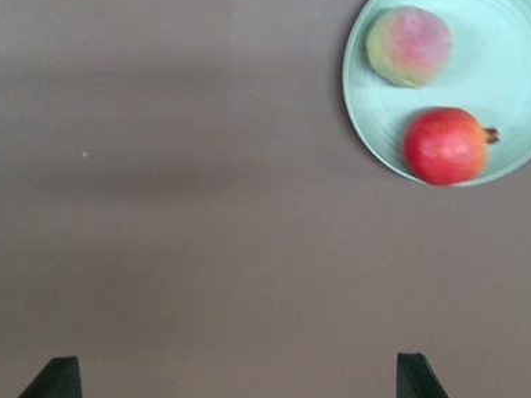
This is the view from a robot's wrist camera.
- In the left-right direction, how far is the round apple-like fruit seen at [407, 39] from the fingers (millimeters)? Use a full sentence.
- In the left-right direction, the round apple-like fruit seen at [407, 39] is displaced from the claw by 129mm right.
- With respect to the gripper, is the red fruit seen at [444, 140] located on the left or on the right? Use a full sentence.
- Measured against the claw, the red fruit seen at [444, 140] lies right.
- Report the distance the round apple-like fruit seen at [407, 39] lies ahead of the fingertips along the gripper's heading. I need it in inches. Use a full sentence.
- The along-axis distance from the fingertips to the round apple-like fruit seen at [407, 39] works out to 12.5in.
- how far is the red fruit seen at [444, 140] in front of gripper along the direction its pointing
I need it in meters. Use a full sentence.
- For the fingertips to be even with the red fruit seen at [444, 140], the arm must advance 0.330m.
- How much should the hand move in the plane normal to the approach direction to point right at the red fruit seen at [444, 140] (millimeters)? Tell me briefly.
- The gripper should go 169mm right and 48mm up.
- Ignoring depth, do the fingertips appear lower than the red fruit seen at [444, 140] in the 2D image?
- Yes.
